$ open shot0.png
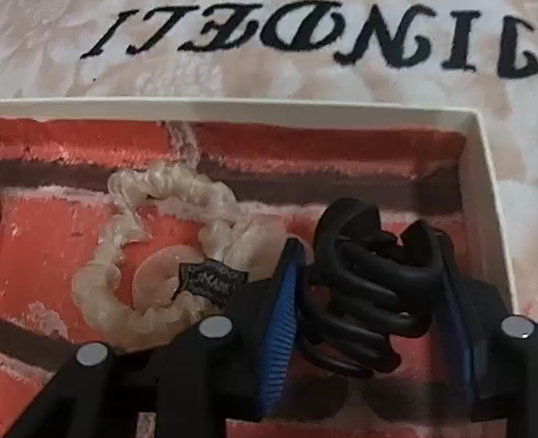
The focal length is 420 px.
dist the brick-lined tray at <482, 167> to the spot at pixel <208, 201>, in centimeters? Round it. 10 cm.
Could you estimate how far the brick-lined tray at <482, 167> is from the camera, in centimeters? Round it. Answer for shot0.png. 13 cm.
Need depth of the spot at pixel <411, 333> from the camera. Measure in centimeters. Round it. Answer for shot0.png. 10 cm.
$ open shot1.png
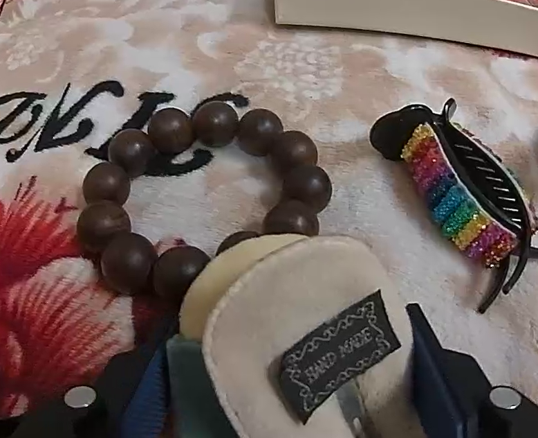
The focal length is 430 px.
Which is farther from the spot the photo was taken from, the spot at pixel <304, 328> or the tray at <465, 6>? The tray at <465, 6>.
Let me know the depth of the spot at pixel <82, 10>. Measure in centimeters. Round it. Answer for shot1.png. 27 cm.
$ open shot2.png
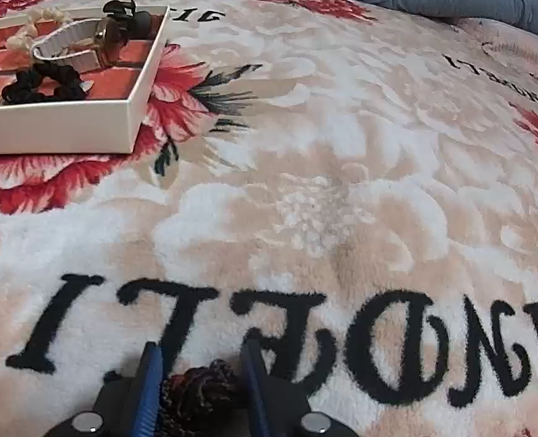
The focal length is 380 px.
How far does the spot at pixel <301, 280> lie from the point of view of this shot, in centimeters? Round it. 16 cm.
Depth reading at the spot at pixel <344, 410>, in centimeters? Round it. 12 cm.
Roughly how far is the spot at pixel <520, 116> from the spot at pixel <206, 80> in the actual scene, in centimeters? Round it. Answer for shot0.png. 16 cm.
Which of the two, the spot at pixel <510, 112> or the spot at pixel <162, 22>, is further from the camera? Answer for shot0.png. The spot at pixel <162, 22>.
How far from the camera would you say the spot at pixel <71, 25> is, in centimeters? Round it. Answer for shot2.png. 27 cm.
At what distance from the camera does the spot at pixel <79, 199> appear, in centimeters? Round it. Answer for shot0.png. 19 cm.
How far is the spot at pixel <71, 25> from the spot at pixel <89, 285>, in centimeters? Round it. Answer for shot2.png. 26 cm.
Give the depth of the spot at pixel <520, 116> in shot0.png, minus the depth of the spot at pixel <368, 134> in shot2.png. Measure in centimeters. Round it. -8 cm.
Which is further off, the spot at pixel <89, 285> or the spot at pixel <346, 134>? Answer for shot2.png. The spot at pixel <346, 134>.
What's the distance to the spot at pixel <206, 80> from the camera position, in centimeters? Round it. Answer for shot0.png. 21 cm.
